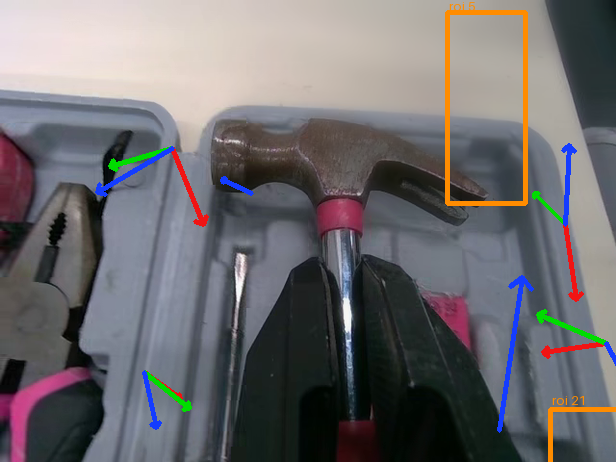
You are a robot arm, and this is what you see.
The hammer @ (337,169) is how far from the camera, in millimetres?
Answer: Approximately 101 millimeters.
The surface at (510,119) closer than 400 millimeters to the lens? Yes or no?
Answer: yes
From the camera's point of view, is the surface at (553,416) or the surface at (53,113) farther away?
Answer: the surface at (53,113)
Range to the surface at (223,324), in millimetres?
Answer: Depth: 108 millimeters.
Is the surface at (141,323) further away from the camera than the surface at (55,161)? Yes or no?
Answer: no
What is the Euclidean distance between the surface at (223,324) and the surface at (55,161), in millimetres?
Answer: About 92 millimeters, straight-line.
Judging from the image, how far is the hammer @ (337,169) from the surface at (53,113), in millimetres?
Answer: About 103 millimeters apart.
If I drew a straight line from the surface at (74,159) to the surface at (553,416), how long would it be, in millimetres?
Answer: Just about 174 millimeters.
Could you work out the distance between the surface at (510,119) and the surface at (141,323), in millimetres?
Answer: Estimated: 161 millimeters.
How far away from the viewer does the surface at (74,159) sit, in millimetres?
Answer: Depth: 139 millimeters.
